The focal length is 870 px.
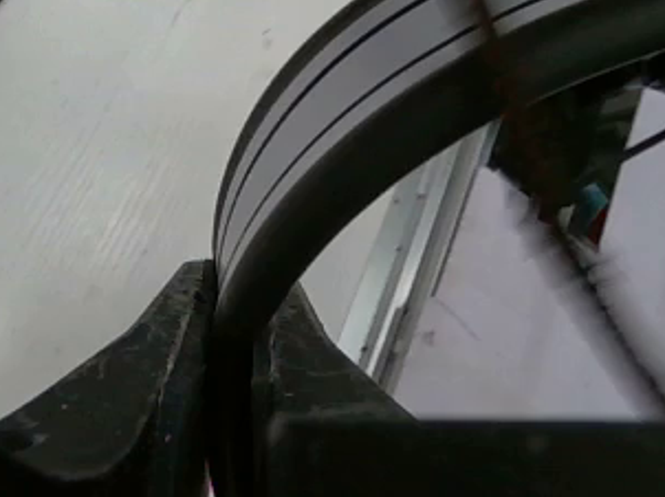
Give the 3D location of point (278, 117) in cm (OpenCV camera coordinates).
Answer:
(-0.7, -1.8, 11.7)

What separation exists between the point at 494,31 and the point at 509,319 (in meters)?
0.452

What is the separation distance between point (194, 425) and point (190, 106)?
1.118ft

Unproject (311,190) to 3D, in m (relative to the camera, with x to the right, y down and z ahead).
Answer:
(-0.003, -0.007, 0.100)

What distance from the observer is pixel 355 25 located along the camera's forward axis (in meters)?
0.113

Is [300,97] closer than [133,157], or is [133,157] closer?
[300,97]

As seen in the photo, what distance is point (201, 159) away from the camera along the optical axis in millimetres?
425

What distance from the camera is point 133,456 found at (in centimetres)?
6.9

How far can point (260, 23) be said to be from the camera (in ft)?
1.474

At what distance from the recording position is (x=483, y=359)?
51.6 centimetres

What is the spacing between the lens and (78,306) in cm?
38.4

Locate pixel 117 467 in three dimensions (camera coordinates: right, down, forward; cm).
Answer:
(-1.6, 1.6, 6.3)

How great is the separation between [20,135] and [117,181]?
0.049 m

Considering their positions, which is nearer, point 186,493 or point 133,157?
point 186,493

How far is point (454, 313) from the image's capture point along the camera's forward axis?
50.6 cm

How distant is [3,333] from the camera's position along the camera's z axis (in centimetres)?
36.5

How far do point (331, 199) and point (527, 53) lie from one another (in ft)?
0.088

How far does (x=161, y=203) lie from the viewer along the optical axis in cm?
41.0

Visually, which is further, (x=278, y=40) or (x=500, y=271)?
(x=500, y=271)

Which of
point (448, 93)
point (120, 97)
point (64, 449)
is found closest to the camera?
point (64, 449)

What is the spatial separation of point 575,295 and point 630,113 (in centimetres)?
14.3

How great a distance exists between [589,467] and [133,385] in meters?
0.065

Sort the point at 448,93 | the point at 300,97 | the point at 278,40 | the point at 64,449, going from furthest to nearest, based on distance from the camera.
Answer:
1. the point at 278,40
2. the point at 300,97
3. the point at 448,93
4. the point at 64,449
